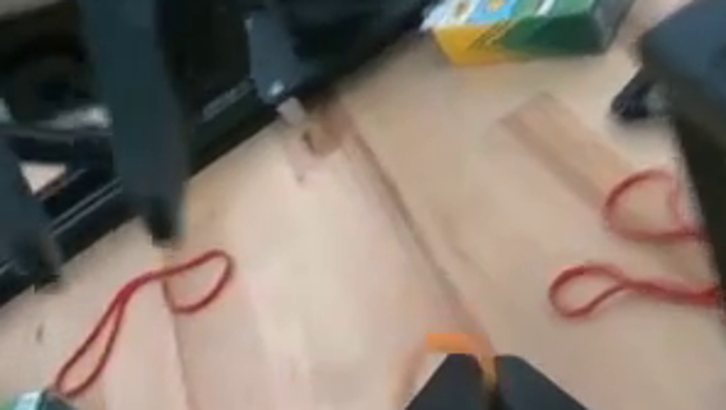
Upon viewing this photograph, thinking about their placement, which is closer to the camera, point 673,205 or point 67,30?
point 67,30

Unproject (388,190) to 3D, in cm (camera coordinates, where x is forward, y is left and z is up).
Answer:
(41.4, -1.4, 0.7)

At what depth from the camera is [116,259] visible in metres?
0.501

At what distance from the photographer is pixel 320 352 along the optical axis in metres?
0.360

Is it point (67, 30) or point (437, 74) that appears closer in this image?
point (67, 30)

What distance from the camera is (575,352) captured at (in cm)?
29.2

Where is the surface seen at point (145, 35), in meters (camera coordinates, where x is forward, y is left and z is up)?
(0.135, 0.035, 0.028)

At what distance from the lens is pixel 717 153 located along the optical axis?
194 mm

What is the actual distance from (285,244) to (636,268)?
0.633 ft

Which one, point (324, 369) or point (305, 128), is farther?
point (305, 128)

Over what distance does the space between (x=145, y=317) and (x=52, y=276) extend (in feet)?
1.116

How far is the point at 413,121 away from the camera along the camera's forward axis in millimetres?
445

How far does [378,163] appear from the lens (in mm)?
434

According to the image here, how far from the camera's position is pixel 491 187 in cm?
37.7

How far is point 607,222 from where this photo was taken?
0.326 m

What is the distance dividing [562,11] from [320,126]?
0.164 m

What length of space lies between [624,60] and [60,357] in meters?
0.348

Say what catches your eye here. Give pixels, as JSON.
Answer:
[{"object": "orange rubber band", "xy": [445, 340]}]
